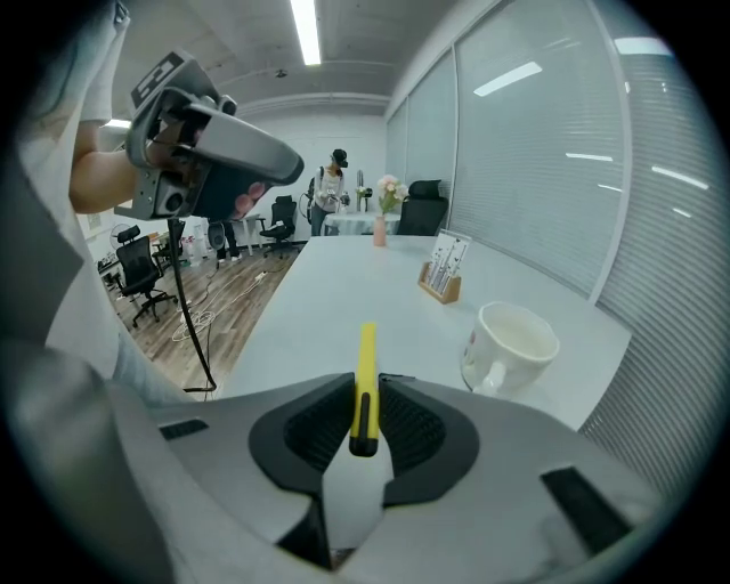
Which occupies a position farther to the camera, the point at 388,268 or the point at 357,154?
the point at 357,154

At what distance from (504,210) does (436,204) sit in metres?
0.624

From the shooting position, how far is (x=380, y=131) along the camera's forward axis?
2667 millimetres

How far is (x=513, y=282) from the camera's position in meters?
0.466

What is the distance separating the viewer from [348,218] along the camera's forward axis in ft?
5.750

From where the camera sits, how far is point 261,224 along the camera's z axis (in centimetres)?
293.6

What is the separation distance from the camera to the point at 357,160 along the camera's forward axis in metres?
2.913

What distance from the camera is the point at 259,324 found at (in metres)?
0.286

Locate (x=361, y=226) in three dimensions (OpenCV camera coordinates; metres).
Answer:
(-0.046, -0.633, 1.685)

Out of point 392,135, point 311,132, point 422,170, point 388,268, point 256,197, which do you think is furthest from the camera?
point 311,132

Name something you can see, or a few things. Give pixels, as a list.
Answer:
- strip light (306, 29)

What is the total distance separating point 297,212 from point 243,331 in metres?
2.806

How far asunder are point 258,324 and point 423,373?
0.954 ft

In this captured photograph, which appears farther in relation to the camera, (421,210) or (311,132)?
(311,132)

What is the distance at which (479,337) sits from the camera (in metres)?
0.165

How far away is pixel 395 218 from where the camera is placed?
1.849 m

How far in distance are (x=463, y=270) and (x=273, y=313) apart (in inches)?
22.42

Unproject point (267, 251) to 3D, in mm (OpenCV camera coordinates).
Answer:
(-1972, -750, 3148)
